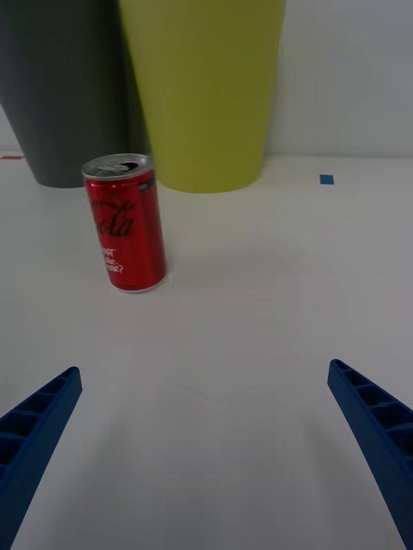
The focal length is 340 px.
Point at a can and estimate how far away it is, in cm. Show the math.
Position in the image: (125, 224)
Opposite edges: (114, 155), (141, 290)
Size in pixels = √((141 - 114)² + (290 - 155)²) = 138 px
Actual size ≈ 10.9 cm
Depth = focal length · actual size / size in pixels = 340 · 10.9 / 138 = 26.9 cm
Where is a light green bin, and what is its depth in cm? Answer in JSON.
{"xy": [202, 87], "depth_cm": 37.0}
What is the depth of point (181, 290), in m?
0.293
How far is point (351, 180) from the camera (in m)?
0.480
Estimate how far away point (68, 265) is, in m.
0.329
